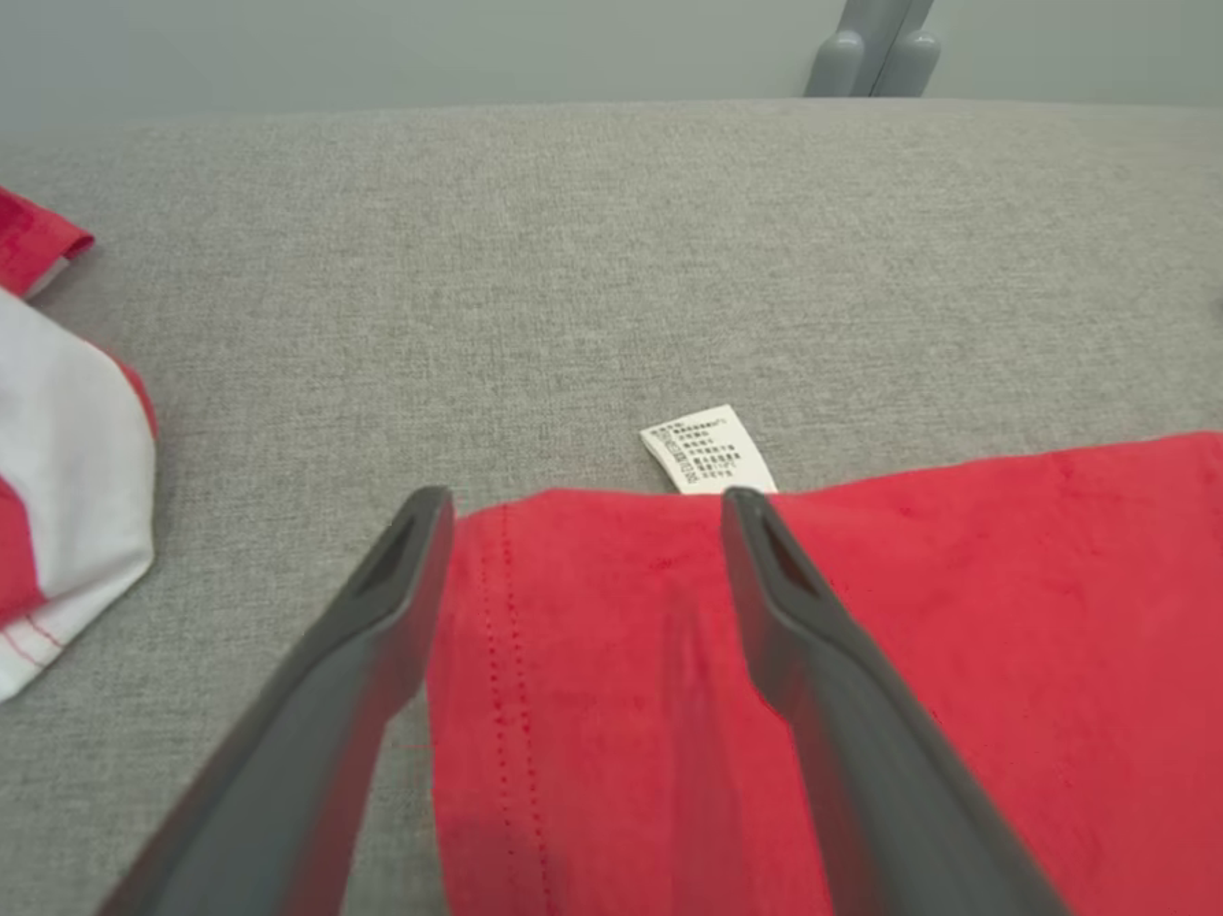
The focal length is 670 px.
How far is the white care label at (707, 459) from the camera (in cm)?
17.6
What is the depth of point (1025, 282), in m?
0.205
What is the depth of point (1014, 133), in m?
0.253
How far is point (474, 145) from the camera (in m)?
0.236
